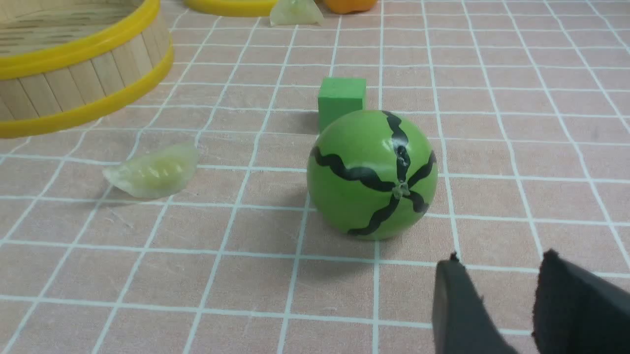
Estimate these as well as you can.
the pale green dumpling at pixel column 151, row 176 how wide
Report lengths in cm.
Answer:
3.2
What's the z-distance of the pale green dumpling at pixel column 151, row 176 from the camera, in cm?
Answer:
31.4
